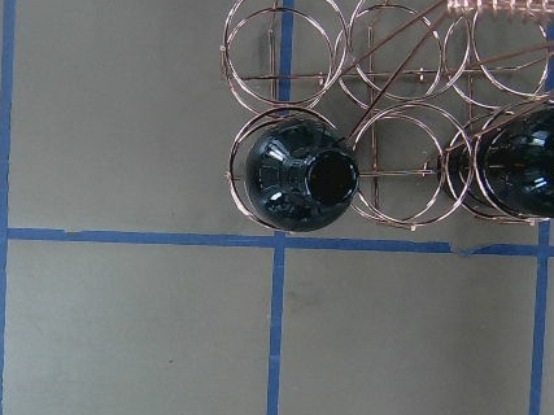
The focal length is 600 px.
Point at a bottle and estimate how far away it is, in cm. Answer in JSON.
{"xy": [301, 170], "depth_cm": 28.8}
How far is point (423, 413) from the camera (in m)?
0.54
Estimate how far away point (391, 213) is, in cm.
53.2
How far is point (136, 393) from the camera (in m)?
0.53
